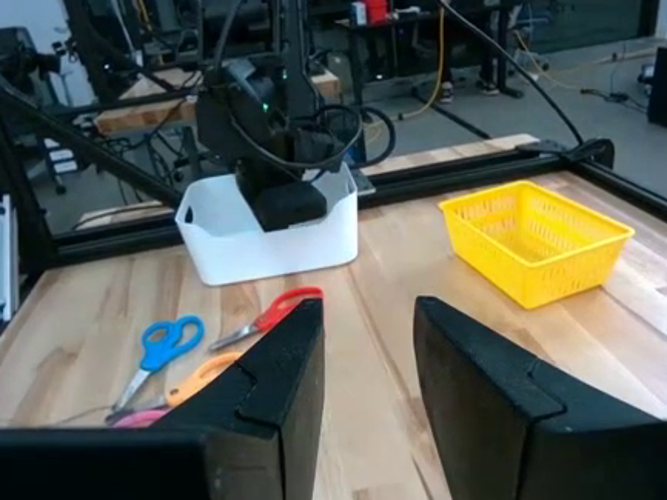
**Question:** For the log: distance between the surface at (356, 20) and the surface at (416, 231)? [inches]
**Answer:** about 130.4 inches

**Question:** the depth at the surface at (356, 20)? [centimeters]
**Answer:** about 350.9 centimeters

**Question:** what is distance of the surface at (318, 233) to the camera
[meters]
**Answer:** about 0.532 meters

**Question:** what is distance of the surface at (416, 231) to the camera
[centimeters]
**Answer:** about 60.9 centimeters

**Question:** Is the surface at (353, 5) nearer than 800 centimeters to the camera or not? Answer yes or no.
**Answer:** yes

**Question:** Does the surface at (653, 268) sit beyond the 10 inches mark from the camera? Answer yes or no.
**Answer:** yes

